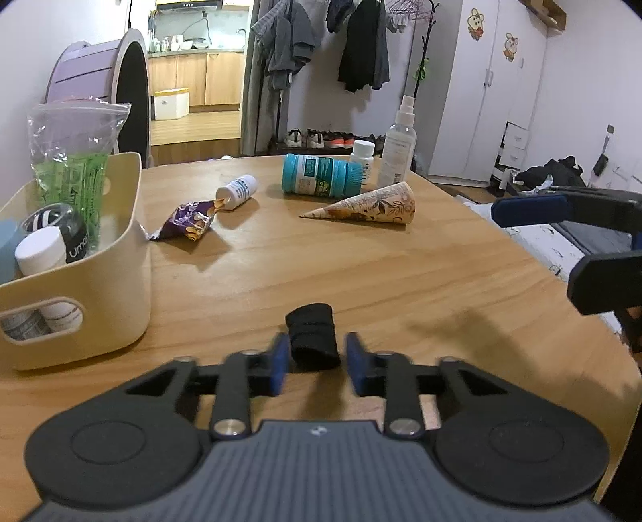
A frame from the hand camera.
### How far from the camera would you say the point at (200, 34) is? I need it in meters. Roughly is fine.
2.63 meters

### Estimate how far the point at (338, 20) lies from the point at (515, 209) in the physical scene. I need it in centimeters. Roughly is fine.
196 centimeters

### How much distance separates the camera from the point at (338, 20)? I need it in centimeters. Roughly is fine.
139 centimeters

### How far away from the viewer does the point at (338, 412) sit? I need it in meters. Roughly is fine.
0.14 meters

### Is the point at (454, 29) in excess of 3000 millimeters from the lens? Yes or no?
No

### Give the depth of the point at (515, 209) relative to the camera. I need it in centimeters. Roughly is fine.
15 centimeters

